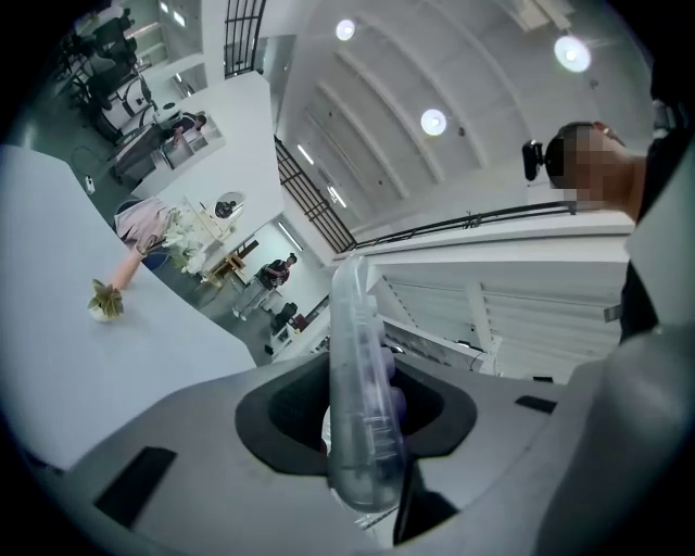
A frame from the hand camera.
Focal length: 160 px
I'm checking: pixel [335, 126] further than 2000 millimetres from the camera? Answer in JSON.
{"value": true}
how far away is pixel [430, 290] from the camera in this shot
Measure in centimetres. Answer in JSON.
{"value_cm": 266.8}
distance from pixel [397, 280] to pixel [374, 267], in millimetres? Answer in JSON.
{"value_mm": 752}
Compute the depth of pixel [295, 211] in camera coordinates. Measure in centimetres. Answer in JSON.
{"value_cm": 449.7}
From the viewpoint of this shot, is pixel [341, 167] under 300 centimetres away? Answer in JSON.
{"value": false}
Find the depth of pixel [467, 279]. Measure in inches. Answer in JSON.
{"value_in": 63.8}
